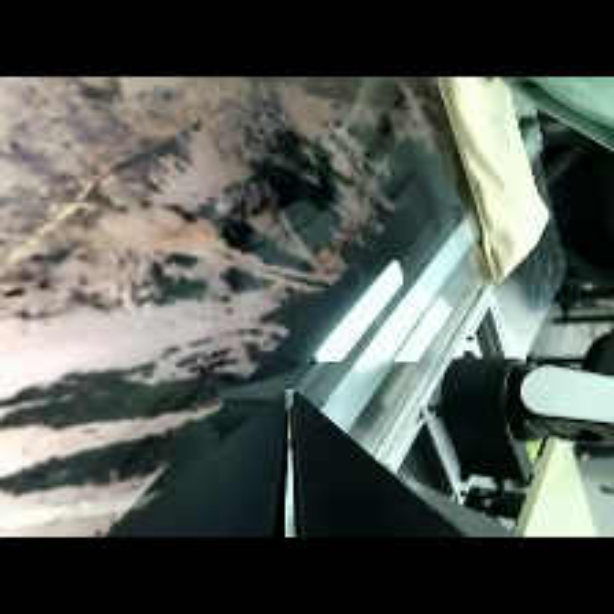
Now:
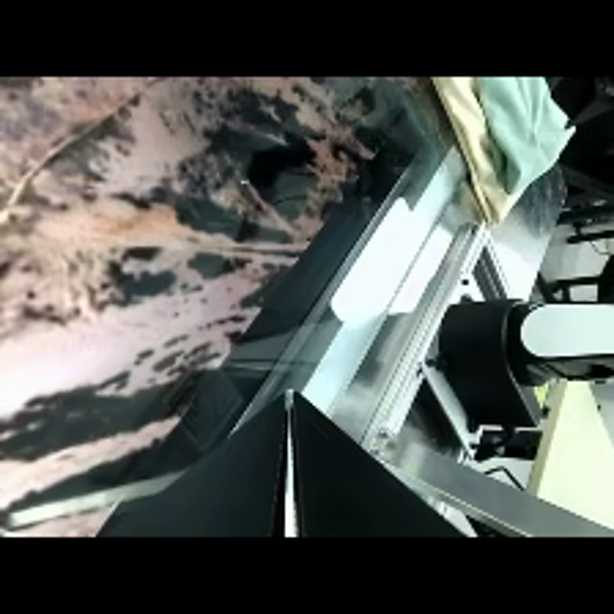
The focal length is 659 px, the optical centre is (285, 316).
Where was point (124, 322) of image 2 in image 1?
[158, 318]
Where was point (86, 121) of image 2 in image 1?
[153, 138]
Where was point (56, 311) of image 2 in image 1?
[101, 298]
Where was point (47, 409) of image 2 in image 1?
[81, 385]
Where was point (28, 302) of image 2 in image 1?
[79, 288]
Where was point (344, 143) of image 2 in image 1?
[368, 192]
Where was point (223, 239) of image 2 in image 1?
[254, 259]
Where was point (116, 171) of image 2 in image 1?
[171, 185]
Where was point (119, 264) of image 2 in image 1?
[161, 266]
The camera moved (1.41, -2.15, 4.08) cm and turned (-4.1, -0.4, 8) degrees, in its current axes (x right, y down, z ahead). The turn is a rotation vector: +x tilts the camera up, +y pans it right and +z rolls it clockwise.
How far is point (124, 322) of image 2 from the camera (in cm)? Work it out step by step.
Match in image 1: (158, 318)
Lens distortion: small
Without the rotation = (158, 318) rotated by (4.1, 0.4, -8) degrees = (161, 288)
Shift in x = 161 - 124 = 37 px
Pixels from centre = 161 - 285 = -124 px
Depth = (focal length * move right - pixels from centre * move ahead) / shift = (659 * 1.41 - (-124) * 4.08) / 37 = (929.19 - (-505.92)) / 37 = 1435.11 / 37 = 38.8 cm
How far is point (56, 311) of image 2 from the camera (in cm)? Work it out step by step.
Match in image 1: (101, 298)
Lens distortion: small
Without the rotation = (101, 298) rotated by (4.1, 0.4, -8) degrees = (101, 276)
Shift in x = 101 - 56 = 45 px
Pixels from centre = 101 - 285 = -184 px
Depth = (focal length * move right - pixels from centre * move ahead) / shift = (659 * 1.41 - (-184) * 4.08) / 45 = (929.19 - (-750.72)) / 45 = 1679.91 / 45 = 37.3 cm
